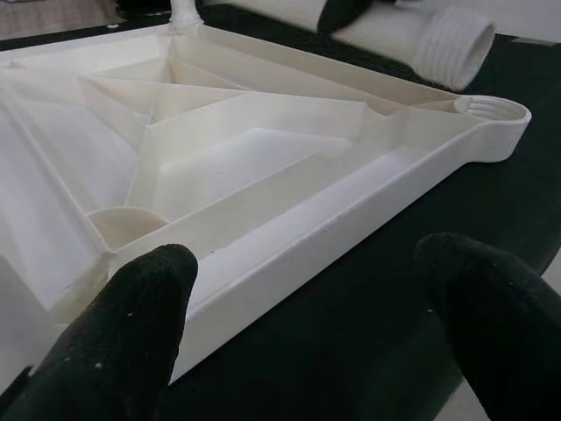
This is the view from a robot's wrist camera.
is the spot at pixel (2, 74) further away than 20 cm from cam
yes

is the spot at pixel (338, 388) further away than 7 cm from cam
yes

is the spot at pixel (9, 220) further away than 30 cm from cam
no

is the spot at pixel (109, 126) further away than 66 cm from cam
no

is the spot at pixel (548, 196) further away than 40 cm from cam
no

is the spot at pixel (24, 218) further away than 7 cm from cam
yes

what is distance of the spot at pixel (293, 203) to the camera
19.6 cm

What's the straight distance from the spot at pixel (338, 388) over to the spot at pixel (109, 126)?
26.3 cm

